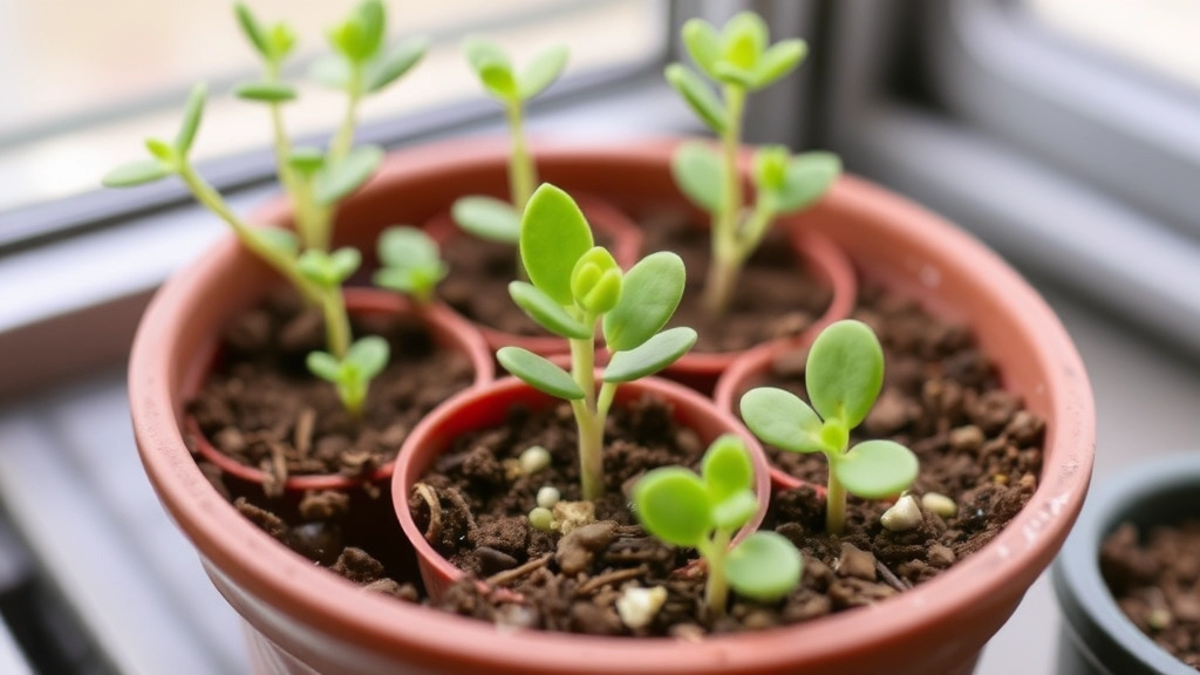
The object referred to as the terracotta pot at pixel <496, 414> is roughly 6.0 centimeters long.
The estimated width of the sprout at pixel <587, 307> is 2.9 centimeters.
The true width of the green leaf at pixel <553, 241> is 1.1 centimeters.
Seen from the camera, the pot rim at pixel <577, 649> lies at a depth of 25.6 centimeters.
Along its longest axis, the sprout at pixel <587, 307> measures 4.6 centimeters.
